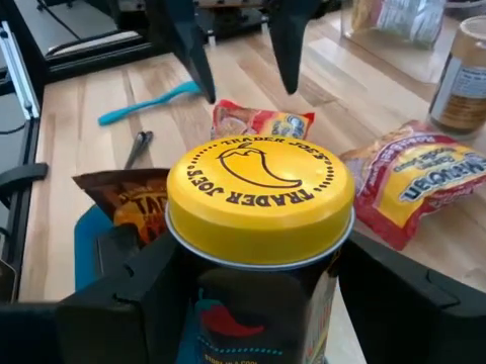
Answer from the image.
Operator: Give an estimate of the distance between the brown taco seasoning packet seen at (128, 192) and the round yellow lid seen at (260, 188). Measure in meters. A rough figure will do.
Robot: 0.15 m
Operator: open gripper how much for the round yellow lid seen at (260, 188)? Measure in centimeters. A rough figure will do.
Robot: 4 cm
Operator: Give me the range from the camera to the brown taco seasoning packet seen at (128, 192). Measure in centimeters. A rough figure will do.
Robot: 21 cm
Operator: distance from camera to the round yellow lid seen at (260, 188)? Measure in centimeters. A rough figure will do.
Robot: 8 cm
